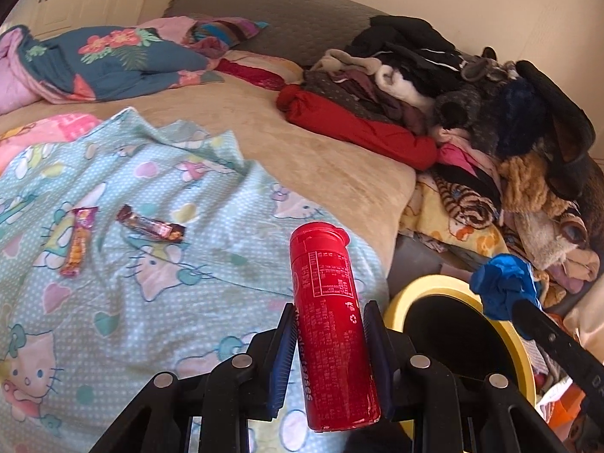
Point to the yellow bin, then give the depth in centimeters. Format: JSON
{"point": [418, 294], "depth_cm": 31.8}

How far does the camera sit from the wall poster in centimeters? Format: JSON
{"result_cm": null}

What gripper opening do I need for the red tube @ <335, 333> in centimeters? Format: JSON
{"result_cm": 2.6}

